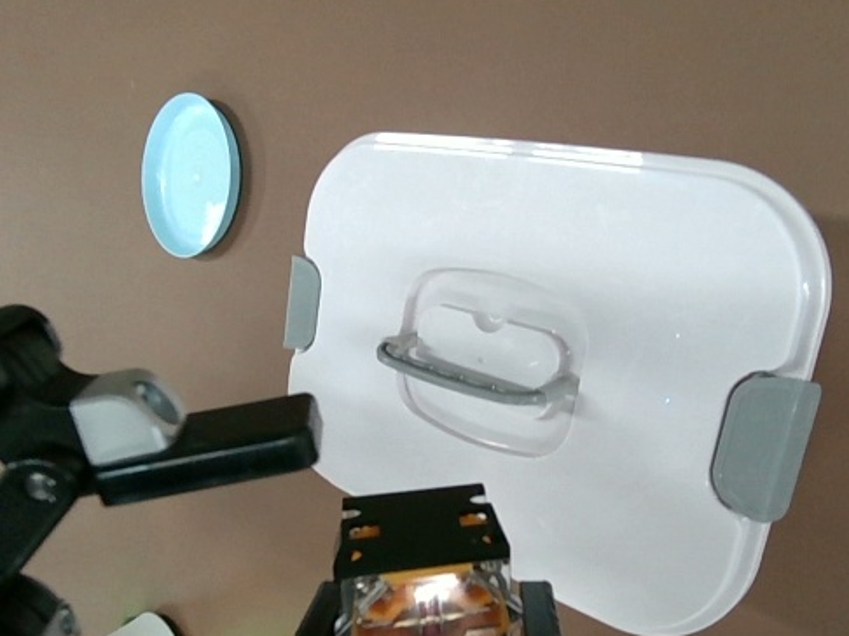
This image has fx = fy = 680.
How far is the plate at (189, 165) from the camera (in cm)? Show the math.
Actual size ~ 18.4 cm
Edges: (191, 93), (191, 255)
Size in the image = 255 - 93 = 162 px
Depth = focal length * actual size / size in the image = 680 * 18.4 / 162 = 77.2 cm
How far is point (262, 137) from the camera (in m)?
0.72
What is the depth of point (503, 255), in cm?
36.9
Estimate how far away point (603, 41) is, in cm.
49.0
